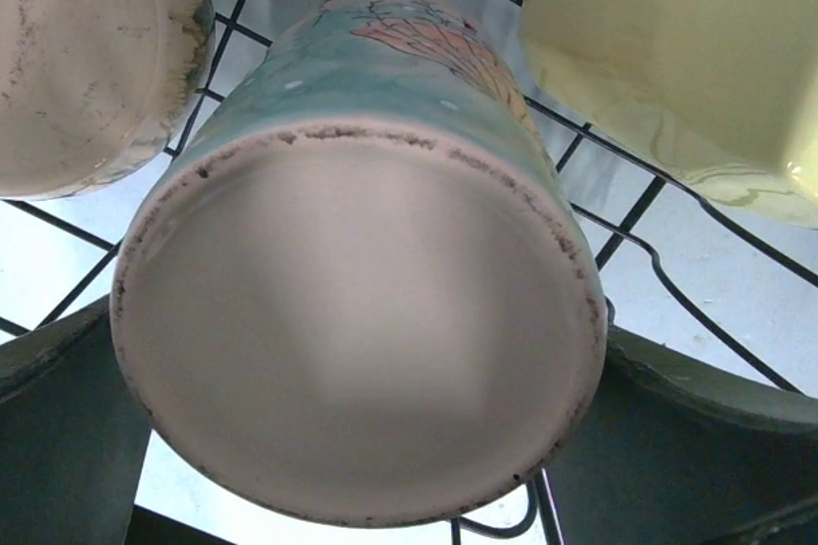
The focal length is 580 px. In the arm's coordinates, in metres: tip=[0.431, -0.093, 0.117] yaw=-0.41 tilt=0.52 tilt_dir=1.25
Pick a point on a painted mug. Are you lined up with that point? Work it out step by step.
Painted mug: pixel (718, 15)
Spot straight below the gripper: (342, 294)
Error right in the image ≈ 0.071 m
Error up in the image ≈ 0.068 m
Image right, in the arm's axes = (cos(yaw), sin(yaw)) = (cos(-0.41), sin(-0.41)) = (0.917, -0.399)
Image up, in the arm's axes = (-sin(yaw), cos(yaw)) = (0.399, 0.917)
Move = error right × image right + error up × image up = 0.071 × (0.917, -0.399) + 0.068 × (0.399, 0.917) = (0.092, 0.034) m
Target = tip + move = (0.431, -0.093) + (0.092, 0.034) = (0.523, -0.059) m
Distance to move = √(0.092² + 0.034²) = 0.098 m
Lined up (within 0.02 m)? 0.098 ≥ 0.02, so no
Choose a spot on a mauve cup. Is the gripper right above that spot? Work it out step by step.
Mauve cup: pixel (359, 303)
Spot straight below the gripper: (342, 294)
Error right in the image ≈ 0.006 m
Error up in the image ≈ 0.028 m
Image right, in the arm's axes = (cos(yaw), sin(yaw)) = (cos(-0.41), sin(-0.41)) = (0.917, -0.399)
Image up, in the arm's axes = (-sin(yaw), cos(yaw)) = (0.399, 0.917)
Move = error right × image right + error up × image up = 0.006 × (0.917, -0.399) + 0.028 × (0.399, 0.917) = (0.017, 0.023) m
Target = tip + move = (0.431, -0.093) + (0.017, 0.023) = (0.448, -0.070) m
Distance to move = √(0.017² + 0.023²) = 0.029 m
Lined up (within 0.02 m)? 0.029 ≥ 0.02, so no
